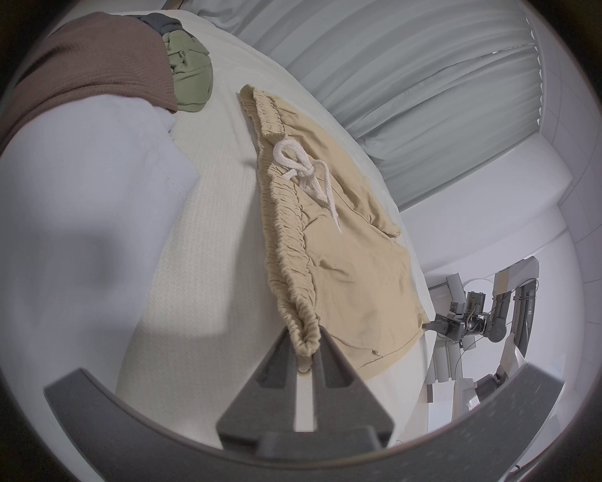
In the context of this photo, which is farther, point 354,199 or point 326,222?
point 354,199

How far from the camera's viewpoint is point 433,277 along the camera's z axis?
195.7cm

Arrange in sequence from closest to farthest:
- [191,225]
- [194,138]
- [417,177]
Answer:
[191,225] → [194,138] → [417,177]

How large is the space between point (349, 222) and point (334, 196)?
39 millimetres

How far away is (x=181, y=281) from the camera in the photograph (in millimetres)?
71

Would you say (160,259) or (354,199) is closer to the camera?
(160,259)

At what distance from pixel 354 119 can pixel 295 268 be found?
137.9 cm

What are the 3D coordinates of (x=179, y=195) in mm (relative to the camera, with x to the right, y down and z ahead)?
(-67, -25, 75)

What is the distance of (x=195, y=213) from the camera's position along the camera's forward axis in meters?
0.09

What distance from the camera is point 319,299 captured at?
0.11 metres

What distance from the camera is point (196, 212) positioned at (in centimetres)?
9.0

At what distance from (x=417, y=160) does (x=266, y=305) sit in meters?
1.89

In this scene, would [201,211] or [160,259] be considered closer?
[160,259]

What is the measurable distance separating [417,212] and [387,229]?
2042mm

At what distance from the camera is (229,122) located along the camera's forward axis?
0.14 metres

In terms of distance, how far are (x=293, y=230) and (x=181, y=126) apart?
0.13 metres

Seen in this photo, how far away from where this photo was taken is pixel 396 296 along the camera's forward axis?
10.35 inches

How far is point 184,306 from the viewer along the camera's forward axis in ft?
0.22

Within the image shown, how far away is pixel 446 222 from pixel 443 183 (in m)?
0.47

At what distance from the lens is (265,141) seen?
154 millimetres

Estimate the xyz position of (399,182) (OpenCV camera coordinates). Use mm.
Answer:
(1093, -657, 1581)

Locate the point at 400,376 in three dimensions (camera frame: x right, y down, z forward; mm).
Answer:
(166, 225, 195)

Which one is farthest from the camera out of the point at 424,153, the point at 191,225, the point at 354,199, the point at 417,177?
the point at 417,177
